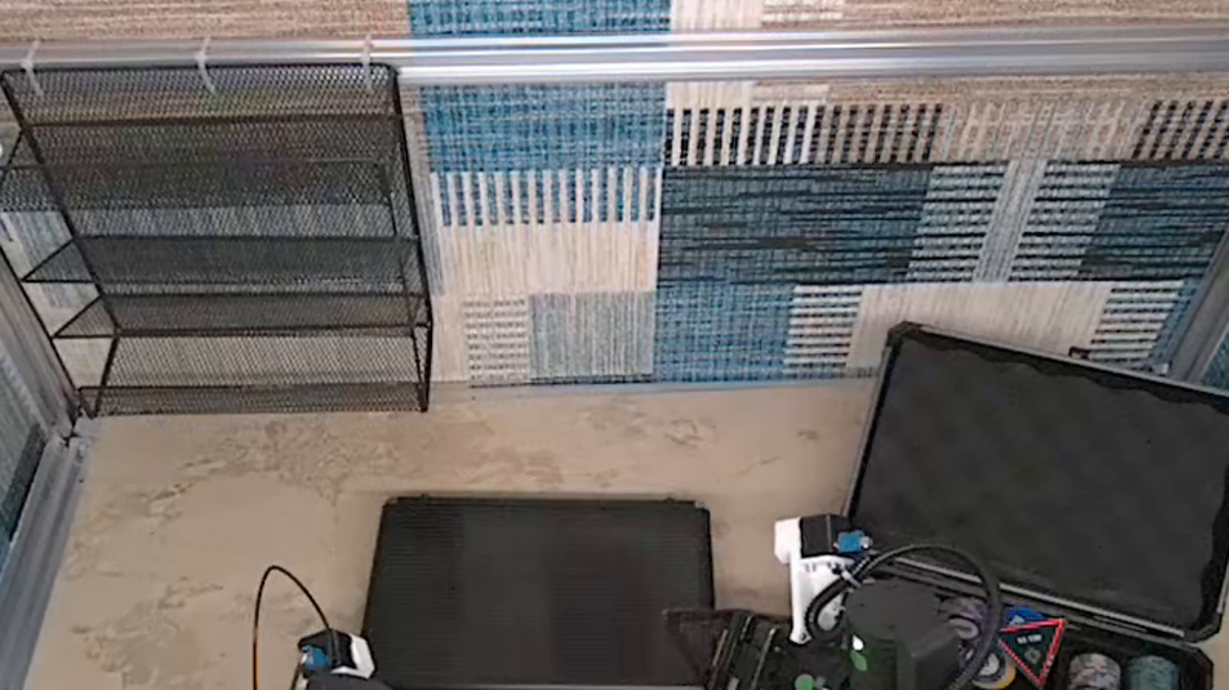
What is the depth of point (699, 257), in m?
1.15
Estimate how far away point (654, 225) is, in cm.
112.0
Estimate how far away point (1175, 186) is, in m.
1.09
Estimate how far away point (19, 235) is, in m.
1.10
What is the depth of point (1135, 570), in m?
0.99
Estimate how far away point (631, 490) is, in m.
1.15
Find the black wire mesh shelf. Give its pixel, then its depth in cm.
(193, 237), 111.8 cm
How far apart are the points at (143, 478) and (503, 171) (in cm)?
47.5
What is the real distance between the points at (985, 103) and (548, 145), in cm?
38.6
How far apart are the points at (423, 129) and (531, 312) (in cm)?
22.7
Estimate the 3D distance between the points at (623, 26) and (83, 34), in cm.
43.9
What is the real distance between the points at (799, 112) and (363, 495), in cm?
53.8
